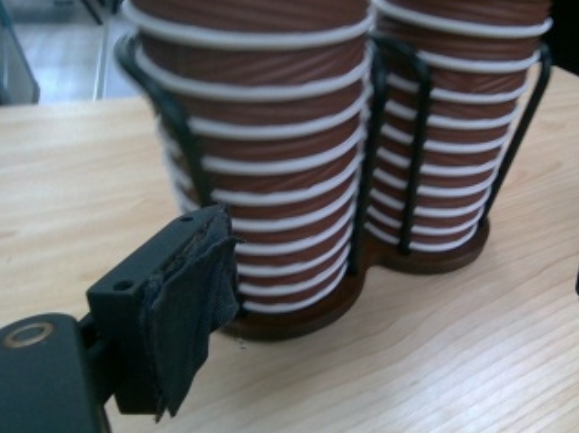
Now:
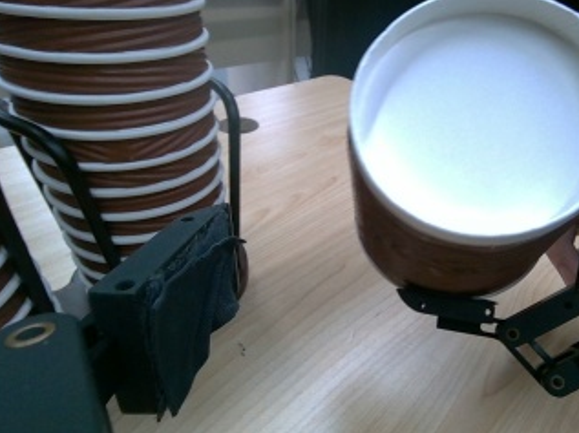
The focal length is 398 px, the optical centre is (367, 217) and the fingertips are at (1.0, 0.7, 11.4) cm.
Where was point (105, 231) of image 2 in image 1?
[420, 158]
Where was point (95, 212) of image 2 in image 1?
[423, 139]
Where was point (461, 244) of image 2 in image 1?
out of view
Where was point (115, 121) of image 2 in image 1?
[475, 52]
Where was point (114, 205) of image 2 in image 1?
[439, 134]
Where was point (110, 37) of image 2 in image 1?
out of view
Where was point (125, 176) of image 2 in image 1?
[459, 108]
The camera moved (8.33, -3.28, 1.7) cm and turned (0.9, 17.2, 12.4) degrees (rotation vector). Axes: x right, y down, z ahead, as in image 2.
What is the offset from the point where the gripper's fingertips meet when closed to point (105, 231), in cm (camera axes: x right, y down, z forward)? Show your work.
In image 1: (420, 158)
Lens distortion: small
With the camera's turn undone = (420, 158) rotated by (-0.9, -17.2, -12.4) degrees = (287, 167)
Parallax in x = 287 − 105 = 182 px
Pixels from centre = 287 − 367 = -80 px
Depth = (focal length × move right − pixels from centre × move ahead) / parallax = (398 × 8.33 − (-80) × 1.7) / 182 = (3315.34 − (-136)) / 182 = 3451.34 / 182 = 19.0 cm
Right of the camera ≈ -12.7 cm
Down from the camera ≈ 0.6 cm
Offset = (right, down, depth) − fingertips = (-12.7, 0.6, 19.0) − (1.0, 0.7, 11.4) = (-13.7, -0.1, 7.6) cm
Between the fingers? no
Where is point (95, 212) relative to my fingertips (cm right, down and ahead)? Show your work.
In image 1: (423, 139)
Lens distortion: small
With the camera's turn undone = (423, 139) rotated by (-0.9, -17.2, -12.4) degrees = (286, 148)
Parallax in x = 286 − 95 = 191 px
Pixels from centre = 286 − 367 = -81 px
Depth = (focal length × move right − pixels from centre × move ahead) / parallax = (398 × 8.33 − (-81) × 1.7) / 191 = (3315.34 − (-137.7)) / 191 = 3453.04 / 191 = 18.1 cm
Right of the camera = (x − centre x) × depth / focal length = (95 − 367) × 18.1 / 398 = -12.4 cm
Down from the camera = (y − centre y) × depth / focal length = (212 − 217) × 18.1 / 398 = -0.2 cm
Offset = (right, down, depth) − fingertips = (-12.4, -0.2, 18.1) − (1.0, 0.7, 11.4) = (-13.4, -0.9, 6.7) cm
Between the fingers? no
